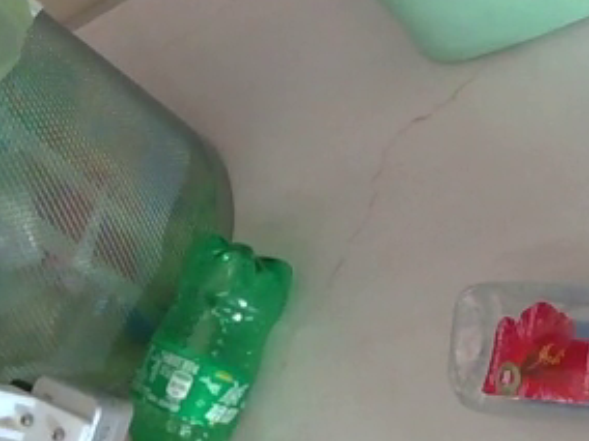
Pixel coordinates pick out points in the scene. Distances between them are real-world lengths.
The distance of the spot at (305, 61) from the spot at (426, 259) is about 18.2cm.
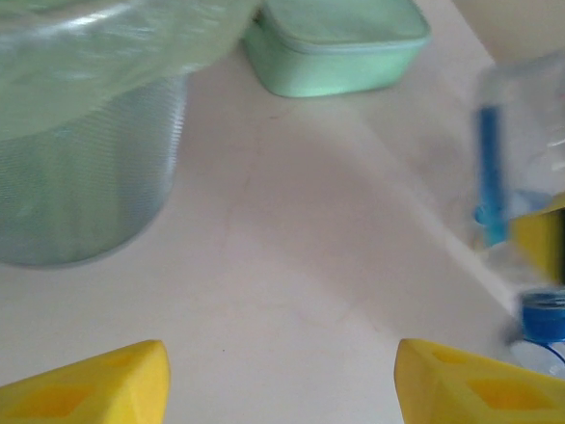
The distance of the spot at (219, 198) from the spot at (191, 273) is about 8.8cm.
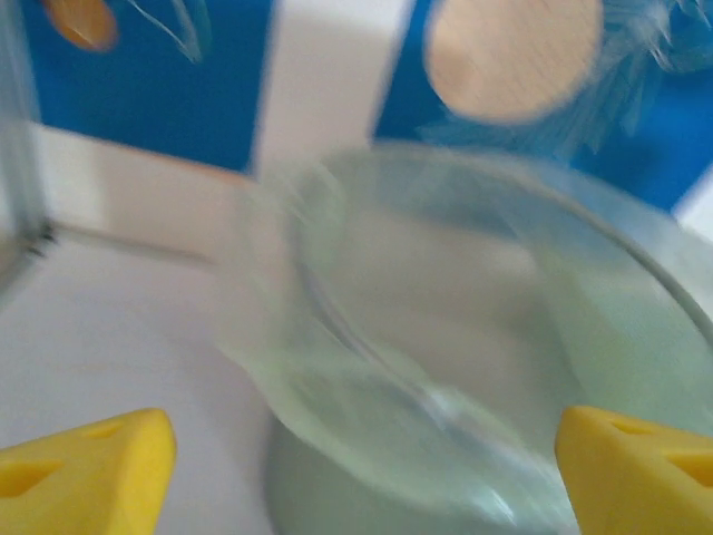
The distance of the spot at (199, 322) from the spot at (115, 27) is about 31.9cm.
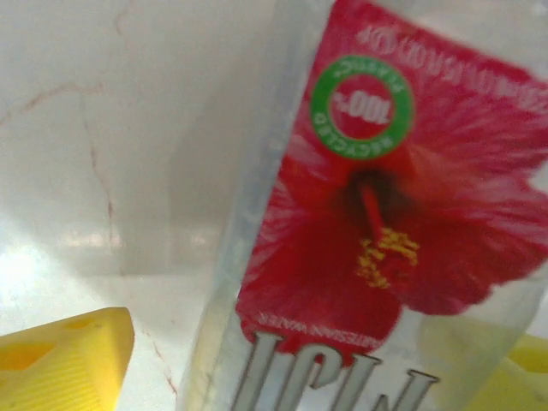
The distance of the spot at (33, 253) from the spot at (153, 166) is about 4.9cm.
